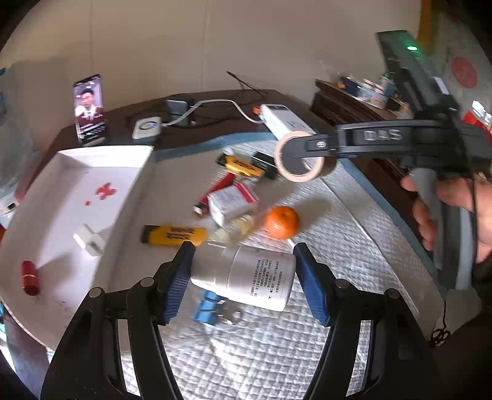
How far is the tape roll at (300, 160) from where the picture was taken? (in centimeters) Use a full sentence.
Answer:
From the viewpoint of this photo, the tape roll at (300, 160) is 16.6 centimeters away.
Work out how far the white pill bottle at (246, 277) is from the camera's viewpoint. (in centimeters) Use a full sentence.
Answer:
The white pill bottle at (246, 277) sits 9.5 centimeters from the camera.
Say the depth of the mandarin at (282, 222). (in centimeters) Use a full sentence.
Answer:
In camera coordinates, the mandarin at (282, 222) has a depth of 20.6 centimeters.
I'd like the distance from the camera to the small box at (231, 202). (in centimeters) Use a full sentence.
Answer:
The camera is separated from the small box at (231, 202) by 21.2 centimeters.
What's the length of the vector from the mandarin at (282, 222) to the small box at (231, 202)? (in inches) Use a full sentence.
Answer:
Going straight from the mandarin at (282, 222) to the small box at (231, 202) covers 2.4 inches.
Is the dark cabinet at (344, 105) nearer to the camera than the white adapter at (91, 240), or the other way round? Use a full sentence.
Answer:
Between the white adapter at (91, 240) and the dark cabinet at (344, 105), the one more in the foreground is the white adapter.
